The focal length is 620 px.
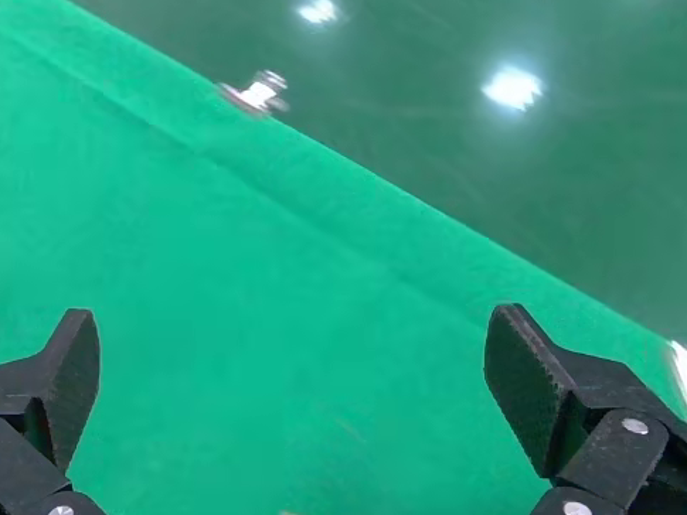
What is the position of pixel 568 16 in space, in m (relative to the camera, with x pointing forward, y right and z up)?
(0.626, 0.208, 0.226)

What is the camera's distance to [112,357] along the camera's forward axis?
0.500m

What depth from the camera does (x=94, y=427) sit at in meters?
0.469

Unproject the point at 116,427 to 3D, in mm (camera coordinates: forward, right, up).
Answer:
(466, -180, -136)

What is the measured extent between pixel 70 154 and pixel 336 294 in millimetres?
350

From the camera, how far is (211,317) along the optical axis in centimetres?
50.8

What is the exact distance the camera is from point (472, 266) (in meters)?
0.499

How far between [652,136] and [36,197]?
1.874ft

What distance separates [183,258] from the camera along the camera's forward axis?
1.785ft

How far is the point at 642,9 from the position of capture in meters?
0.616

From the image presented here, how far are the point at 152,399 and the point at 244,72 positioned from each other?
14.55 inches

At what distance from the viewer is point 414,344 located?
1.544 feet

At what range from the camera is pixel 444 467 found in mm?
421

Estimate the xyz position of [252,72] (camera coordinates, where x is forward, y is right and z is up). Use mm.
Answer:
(664, -99, 197)

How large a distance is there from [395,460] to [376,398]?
0.047m

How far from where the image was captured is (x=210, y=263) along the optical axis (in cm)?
53.7

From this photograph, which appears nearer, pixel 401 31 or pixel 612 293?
pixel 612 293

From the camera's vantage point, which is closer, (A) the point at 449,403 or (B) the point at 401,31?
(A) the point at 449,403

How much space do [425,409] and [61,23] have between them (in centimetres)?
68.7

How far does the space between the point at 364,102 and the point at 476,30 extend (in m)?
0.133
